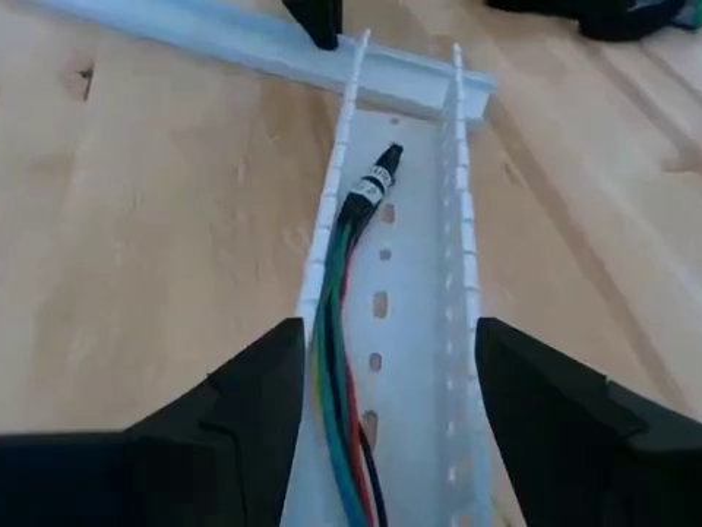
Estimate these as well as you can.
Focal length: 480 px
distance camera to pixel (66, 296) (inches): 6.8
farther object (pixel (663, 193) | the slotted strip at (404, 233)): pixel (663, 193)
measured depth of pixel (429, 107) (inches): 10.2
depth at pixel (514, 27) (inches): 14.1
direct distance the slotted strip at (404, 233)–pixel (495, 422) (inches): 4.7
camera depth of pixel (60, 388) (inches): 5.9
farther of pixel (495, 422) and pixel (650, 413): pixel (495, 422)
